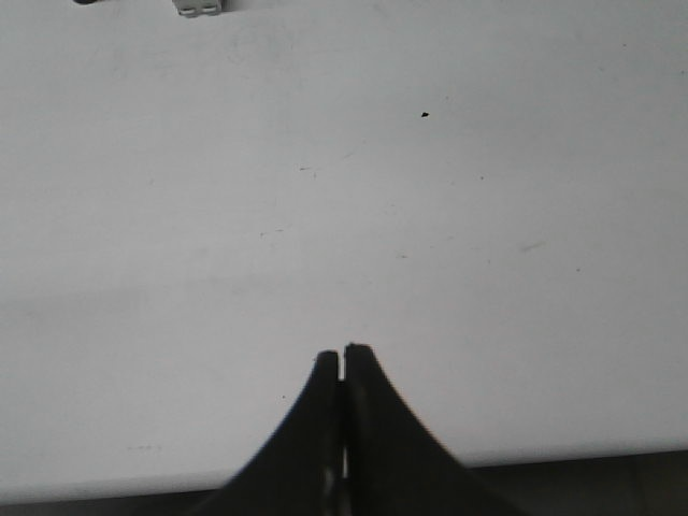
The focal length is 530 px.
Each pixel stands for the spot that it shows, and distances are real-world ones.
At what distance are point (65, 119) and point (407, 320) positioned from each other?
294 mm

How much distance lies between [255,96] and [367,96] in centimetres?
8.4

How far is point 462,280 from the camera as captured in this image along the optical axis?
1.110ft

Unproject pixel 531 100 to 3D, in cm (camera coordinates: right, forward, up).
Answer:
(13.8, 38.5, 10.5)

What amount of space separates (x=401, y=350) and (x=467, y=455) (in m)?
0.068

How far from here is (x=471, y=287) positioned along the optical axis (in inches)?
13.24

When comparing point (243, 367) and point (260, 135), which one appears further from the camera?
point (260, 135)

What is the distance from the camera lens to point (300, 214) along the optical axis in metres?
0.362

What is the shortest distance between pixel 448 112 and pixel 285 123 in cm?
11.9

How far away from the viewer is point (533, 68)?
0.395 m

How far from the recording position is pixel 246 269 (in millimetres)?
350

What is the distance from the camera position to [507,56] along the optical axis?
400 mm

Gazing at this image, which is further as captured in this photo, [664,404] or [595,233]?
[595,233]

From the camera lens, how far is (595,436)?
0.301 metres

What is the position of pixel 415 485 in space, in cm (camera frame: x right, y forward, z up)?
(0.9, 6.6, -3.0)

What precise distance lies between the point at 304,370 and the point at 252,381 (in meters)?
0.033

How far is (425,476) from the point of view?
68 millimetres

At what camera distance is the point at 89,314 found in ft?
1.126

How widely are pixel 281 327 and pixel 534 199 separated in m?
0.188

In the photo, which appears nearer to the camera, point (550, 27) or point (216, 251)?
point (216, 251)

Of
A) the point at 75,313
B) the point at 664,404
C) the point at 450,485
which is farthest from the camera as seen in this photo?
the point at 75,313

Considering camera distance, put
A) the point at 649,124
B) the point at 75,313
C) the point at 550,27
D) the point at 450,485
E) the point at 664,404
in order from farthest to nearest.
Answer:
the point at 550,27 → the point at 649,124 → the point at 75,313 → the point at 664,404 → the point at 450,485

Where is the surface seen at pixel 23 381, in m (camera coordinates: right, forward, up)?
(-0.196, 0.329, -0.084)
